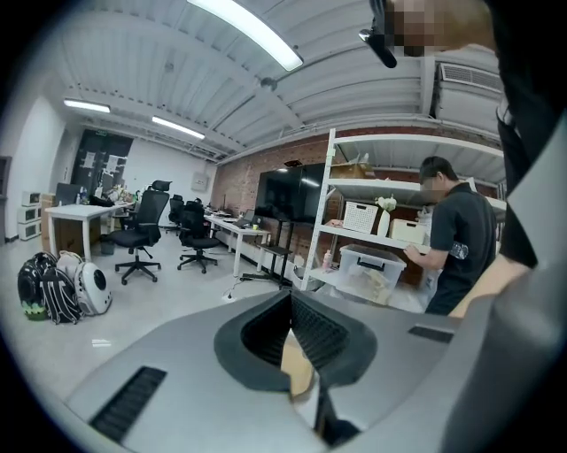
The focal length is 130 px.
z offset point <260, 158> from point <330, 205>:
3.4 feet
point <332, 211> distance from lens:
5.6 feet
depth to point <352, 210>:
3.3 feet
